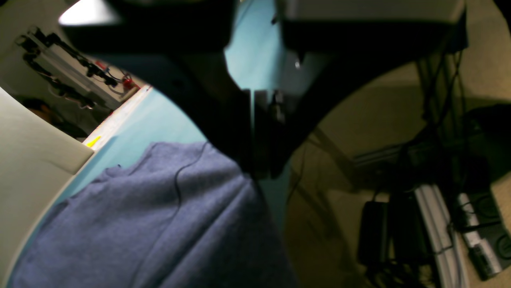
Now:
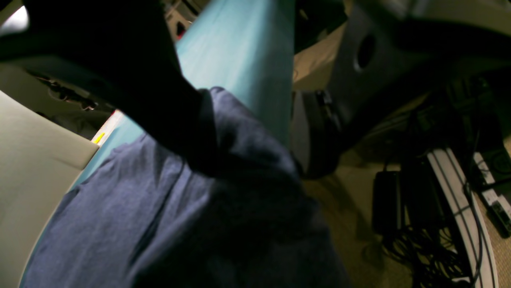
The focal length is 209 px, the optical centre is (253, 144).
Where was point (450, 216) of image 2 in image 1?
[433, 254]
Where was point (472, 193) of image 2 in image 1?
[456, 234]
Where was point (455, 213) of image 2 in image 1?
[437, 252]
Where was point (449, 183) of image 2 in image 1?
[434, 220]
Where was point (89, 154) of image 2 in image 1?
[82, 158]
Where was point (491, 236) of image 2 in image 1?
[470, 277]
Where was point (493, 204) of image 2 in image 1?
[475, 246]
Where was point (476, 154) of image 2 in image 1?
[462, 195]
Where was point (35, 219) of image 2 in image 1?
[22, 220]
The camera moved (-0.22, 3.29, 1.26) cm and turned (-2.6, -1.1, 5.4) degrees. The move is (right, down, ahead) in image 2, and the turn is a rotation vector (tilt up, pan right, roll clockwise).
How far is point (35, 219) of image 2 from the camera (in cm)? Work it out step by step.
Same point in image 1: (22, 220)
Lens distortion: small
With the camera's turn undone = (22, 220) rotated by (2.6, 1.1, -5.4) degrees = (42, 228)
Parallax in y = 228 − 219 = 9 px, too small to triangulate
Estimated depth ≈ 54.0 cm
